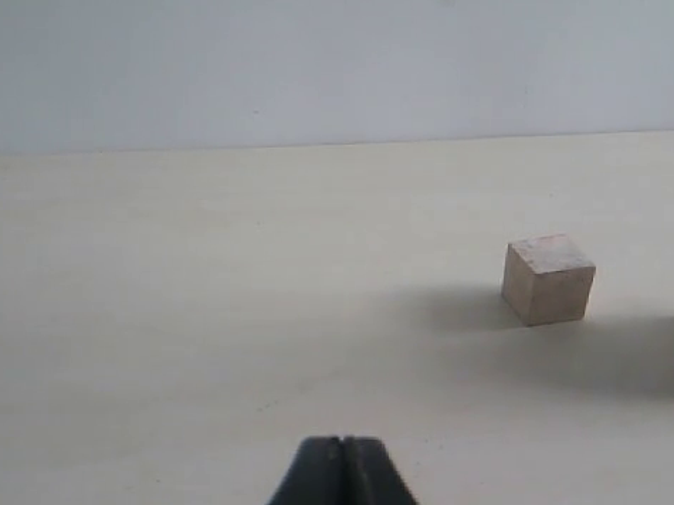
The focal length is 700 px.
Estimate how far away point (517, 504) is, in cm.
32.7
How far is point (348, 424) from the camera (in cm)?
36.9
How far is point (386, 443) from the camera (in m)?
0.358
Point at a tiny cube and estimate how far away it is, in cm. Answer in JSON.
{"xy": [548, 278], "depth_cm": 41.7}
